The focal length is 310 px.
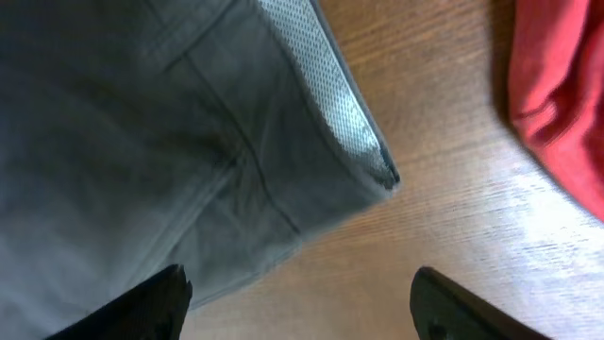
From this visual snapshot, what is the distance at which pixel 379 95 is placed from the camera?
0.398 feet

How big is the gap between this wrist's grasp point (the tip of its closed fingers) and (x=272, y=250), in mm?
57

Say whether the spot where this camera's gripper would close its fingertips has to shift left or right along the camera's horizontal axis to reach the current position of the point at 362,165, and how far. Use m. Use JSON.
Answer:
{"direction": "right", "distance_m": 0.027}

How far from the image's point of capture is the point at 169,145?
14.0 centimetres

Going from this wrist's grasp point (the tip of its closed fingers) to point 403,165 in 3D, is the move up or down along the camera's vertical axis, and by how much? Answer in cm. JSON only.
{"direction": "up", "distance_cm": 3.6}

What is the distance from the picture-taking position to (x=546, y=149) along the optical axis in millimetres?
105

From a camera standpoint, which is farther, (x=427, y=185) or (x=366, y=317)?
(x=366, y=317)

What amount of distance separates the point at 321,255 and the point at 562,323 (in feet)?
0.375

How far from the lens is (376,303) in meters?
0.157

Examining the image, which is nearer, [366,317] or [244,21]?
[244,21]

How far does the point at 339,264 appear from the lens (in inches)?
6.01

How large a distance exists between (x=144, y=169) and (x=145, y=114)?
0.087 feet

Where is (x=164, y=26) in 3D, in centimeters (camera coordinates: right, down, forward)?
(-5.3, -5.6, 12.1)

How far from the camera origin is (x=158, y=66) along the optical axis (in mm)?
128

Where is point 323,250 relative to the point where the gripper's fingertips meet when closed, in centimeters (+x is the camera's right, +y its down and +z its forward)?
(1.2, 0.6, 5.7)

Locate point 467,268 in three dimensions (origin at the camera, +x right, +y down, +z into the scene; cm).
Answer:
(7.7, 4.6, 13.9)

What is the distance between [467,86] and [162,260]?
0.163m

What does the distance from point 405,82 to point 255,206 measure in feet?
0.270

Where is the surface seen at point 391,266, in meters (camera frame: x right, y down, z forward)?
(0.044, 0.047, 0.147)

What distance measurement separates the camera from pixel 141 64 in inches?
5.08

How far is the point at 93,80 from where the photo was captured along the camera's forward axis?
5.35 inches

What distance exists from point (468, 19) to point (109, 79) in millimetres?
147

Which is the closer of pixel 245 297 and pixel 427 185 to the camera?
pixel 427 185

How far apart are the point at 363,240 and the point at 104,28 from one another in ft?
0.479

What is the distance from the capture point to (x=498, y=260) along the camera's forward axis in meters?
0.135

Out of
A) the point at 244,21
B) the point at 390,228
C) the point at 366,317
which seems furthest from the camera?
the point at 366,317

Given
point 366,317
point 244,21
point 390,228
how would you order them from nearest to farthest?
point 244,21, point 390,228, point 366,317
